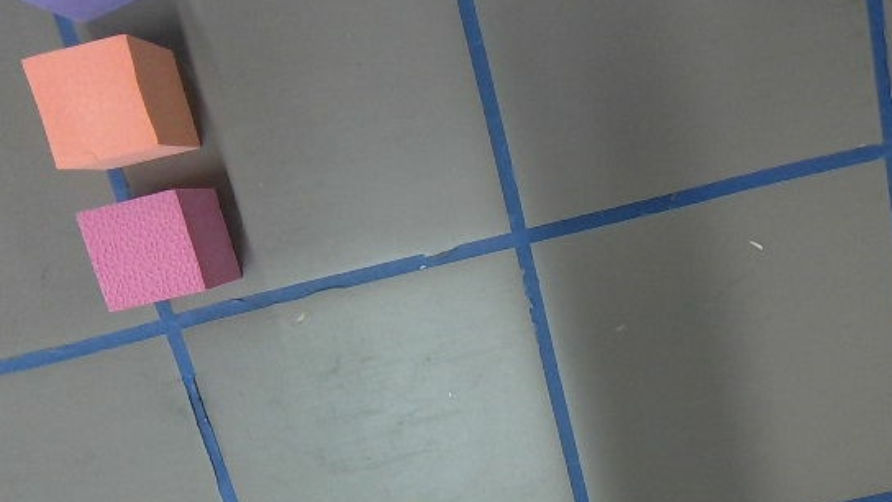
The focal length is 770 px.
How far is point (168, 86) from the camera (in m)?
0.455
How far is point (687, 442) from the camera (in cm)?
52.9
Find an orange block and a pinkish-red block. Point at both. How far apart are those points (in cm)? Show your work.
Orange block: at (109, 95), depth ≈ 42.2 cm
Pinkish-red block: at (159, 245), depth ≈ 44.4 cm
Gap across the image ≈ 8.2 cm
Depth gap = 44.4 - 42.2 = 2.2 cm
Straight-line distance = sqrt(gap across the image^2 + depth gap^2) = sqrt(8.2^2 + 2.2^2) = 8.5 cm
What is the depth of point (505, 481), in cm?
53.6
